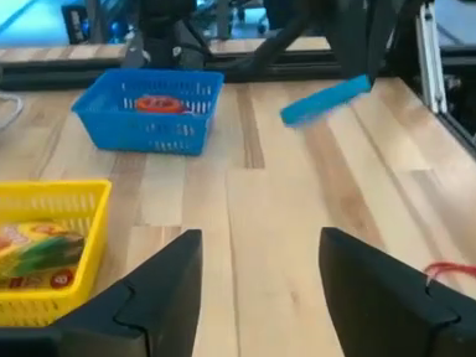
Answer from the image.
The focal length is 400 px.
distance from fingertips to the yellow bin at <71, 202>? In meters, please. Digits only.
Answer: 0.268
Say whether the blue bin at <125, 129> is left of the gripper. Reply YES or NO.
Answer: YES.
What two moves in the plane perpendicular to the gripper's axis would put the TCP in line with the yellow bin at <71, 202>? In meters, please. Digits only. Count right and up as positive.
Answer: [-0.144, -0.080]
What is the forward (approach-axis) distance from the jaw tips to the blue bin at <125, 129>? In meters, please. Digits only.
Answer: 0.334
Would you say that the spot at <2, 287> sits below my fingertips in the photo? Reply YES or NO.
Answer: YES.
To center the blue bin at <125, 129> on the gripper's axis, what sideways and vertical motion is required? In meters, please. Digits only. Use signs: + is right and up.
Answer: [-0.125, -0.047]
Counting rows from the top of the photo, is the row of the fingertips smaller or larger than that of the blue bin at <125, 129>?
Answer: Larger.
